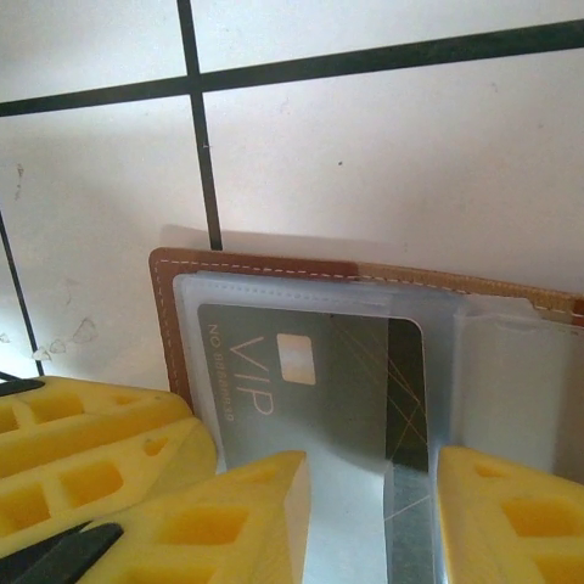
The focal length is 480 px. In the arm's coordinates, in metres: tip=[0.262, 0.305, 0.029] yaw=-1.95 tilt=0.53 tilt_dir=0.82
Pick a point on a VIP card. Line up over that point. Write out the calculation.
VIP card: pixel (326, 377)
Going straight down, the gripper lands at: (388, 456)
Offset right in the image ≈ -0.013 m
Offset up in the image ≈ 0.015 m
Image right, in the arm's axes = (cos(yaw), sin(yaw)) = (cos(-1.95), sin(-1.95)) = (-0.370, -0.929)
Image up, in the arm's axes = (-sin(yaw), cos(yaw)) = (0.929, -0.370)
Move = offset right * image right + offset up * image up = -0.013 * (-0.370, -0.929) + 0.015 * (0.929, -0.370) = (0.019, 0.007) m
New position = tip + move = (0.262, 0.305) + (0.019, 0.007) = (0.281, 0.312) m
Distance to move = sqrt(0.019^2 + 0.007^2) = 0.02025 m
Already lined up (within 0.02 m)? 0.02025 >= 0.02, so no
